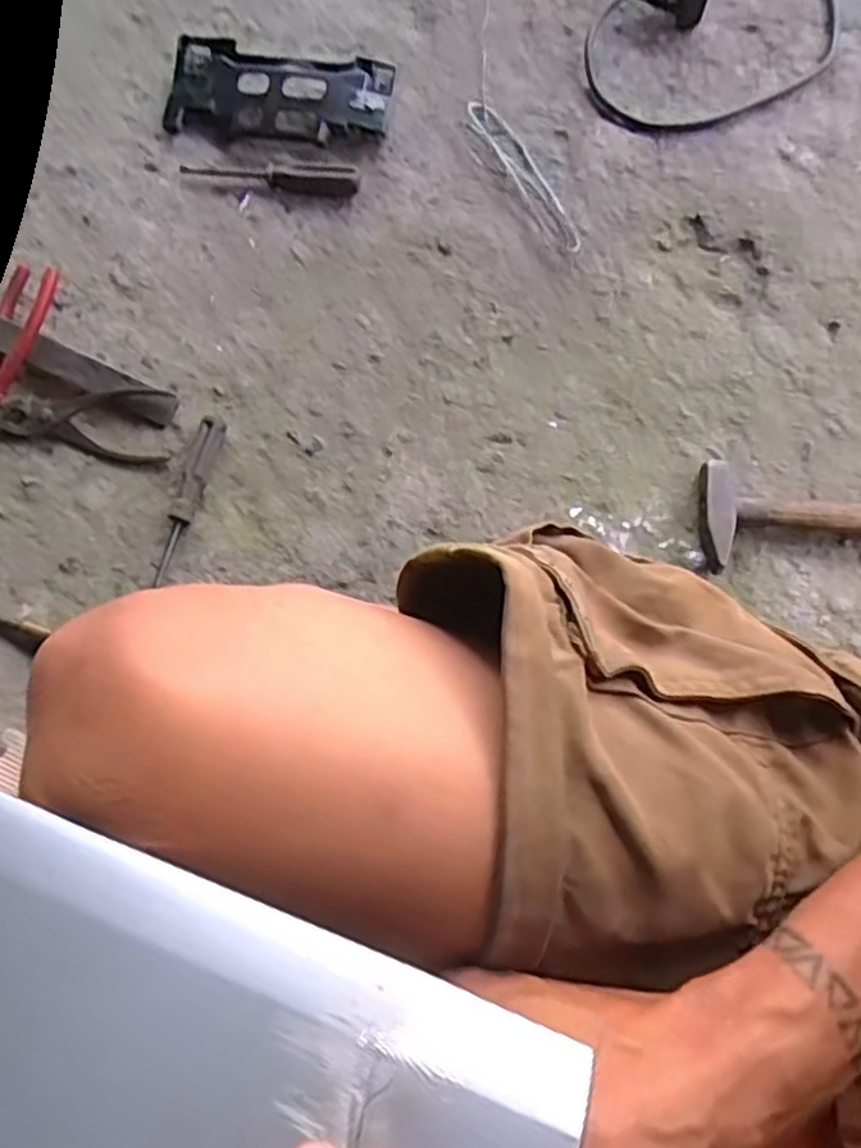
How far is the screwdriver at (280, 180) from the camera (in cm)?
72.9
